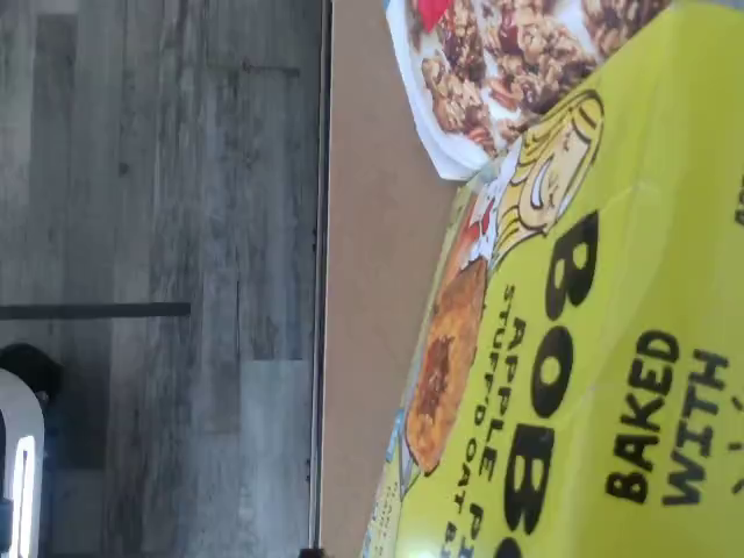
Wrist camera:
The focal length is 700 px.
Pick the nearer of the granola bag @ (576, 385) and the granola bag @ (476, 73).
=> granola bag @ (576, 385)
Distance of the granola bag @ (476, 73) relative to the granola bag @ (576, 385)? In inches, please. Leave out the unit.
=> 5.2
